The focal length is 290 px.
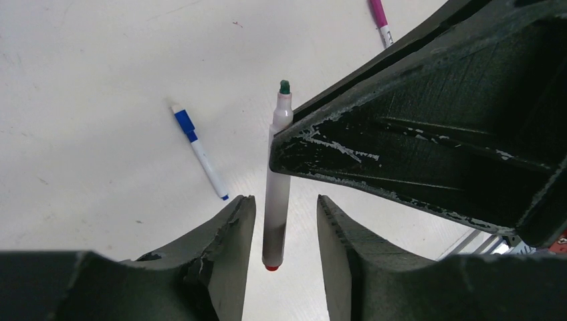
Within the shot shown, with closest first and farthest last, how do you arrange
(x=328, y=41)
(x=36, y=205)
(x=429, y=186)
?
(x=429, y=186) → (x=36, y=205) → (x=328, y=41)

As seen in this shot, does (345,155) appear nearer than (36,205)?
Yes

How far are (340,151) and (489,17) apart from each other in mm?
52

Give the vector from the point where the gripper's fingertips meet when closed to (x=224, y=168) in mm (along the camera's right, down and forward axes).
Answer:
(-67, -12, 171)

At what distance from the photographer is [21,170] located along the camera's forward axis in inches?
10.17

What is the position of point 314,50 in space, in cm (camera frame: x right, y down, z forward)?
(3.3, -13.7, 35.3)

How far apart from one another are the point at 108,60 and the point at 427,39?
29.7 centimetres

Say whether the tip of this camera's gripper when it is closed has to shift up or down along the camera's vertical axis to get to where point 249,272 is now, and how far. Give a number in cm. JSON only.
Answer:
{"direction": "down", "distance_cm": 10.7}

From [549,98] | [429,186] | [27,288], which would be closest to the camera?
[27,288]

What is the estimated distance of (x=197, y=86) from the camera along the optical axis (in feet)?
1.011

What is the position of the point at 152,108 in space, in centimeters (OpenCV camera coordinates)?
(-13.8, -5.6, 29.4)

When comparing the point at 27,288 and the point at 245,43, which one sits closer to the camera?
the point at 27,288

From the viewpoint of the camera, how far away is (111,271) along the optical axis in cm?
3.6

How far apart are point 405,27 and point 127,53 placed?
1.148 ft

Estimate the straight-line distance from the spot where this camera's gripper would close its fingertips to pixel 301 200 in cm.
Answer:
20.5

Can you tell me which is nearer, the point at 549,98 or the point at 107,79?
the point at 549,98

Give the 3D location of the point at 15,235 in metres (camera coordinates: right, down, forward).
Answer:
(-0.245, 0.065, 0.258)

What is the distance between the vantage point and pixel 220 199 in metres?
0.320

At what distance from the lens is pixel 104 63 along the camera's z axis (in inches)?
10.96

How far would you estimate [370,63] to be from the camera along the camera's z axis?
0.315ft

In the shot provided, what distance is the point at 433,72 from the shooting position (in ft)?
0.257

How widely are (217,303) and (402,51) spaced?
90 mm

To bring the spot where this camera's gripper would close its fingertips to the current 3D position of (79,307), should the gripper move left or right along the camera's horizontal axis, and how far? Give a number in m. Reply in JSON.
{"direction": "left", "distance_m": 0.021}

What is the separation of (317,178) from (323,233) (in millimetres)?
26

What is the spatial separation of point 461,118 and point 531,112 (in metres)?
0.017

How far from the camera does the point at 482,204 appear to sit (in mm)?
92

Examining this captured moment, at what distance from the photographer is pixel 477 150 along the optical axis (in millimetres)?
84
